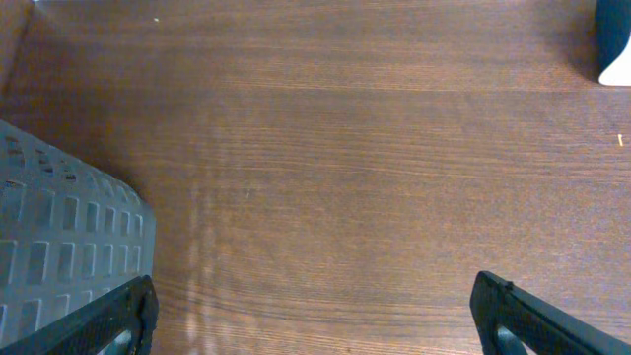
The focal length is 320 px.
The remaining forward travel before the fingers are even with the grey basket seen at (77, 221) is 5.3 in.
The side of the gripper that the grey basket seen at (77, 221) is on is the left.
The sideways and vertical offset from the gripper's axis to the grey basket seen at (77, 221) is 7.2 in left and 2.5 in down.
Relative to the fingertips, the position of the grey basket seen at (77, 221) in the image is higher.
